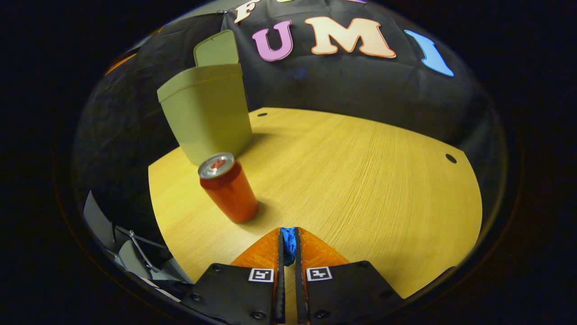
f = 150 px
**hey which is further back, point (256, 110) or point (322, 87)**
point (256, 110)

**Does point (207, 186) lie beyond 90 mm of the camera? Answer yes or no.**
Yes

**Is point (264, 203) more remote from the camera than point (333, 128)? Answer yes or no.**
No

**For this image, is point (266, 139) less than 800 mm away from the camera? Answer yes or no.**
Yes

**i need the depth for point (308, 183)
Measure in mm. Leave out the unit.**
267

